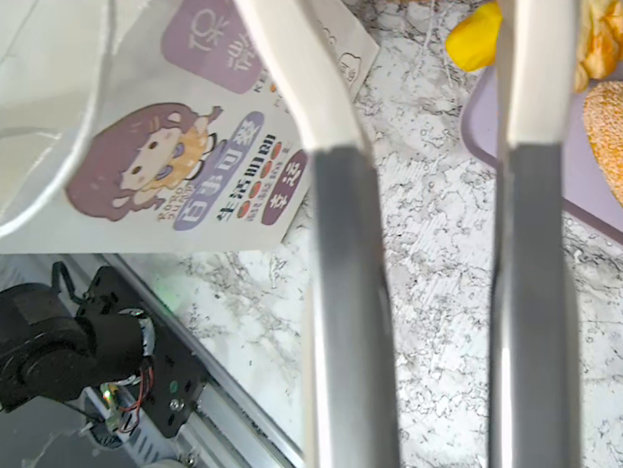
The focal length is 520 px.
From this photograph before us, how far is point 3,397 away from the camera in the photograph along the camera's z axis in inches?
20.56

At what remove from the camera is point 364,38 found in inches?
17.81

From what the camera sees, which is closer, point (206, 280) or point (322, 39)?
point (322, 39)

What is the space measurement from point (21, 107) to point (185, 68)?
0.370ft

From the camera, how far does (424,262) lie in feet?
1.45

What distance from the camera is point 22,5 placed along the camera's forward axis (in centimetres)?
33.2

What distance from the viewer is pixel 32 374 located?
51.9cm

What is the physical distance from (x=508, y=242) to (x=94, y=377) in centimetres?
56.6

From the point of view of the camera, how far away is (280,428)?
51.7cm

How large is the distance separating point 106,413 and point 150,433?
67 mm

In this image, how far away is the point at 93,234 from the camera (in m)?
0.34

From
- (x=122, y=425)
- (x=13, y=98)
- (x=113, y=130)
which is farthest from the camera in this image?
(x=122, y=425)

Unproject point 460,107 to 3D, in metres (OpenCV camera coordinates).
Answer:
(0.130, -0.104, 0.432)

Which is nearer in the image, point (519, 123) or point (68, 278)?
point (519, 123)

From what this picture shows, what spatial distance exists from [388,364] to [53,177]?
26.9 centimetres

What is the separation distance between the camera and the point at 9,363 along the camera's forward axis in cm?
50.9

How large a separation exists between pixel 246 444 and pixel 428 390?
0.19m

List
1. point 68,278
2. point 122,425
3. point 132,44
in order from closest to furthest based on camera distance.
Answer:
point 132,44
point 122,425
point 68,278

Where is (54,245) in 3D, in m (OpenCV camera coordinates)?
(-0.130, 0.002, 0.326)

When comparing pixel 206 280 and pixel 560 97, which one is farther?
pixel 206 280

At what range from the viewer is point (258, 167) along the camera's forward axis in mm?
399

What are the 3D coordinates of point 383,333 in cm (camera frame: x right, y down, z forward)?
(0.9, 1.1, 6.3)

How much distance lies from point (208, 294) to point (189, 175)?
0.826 ft
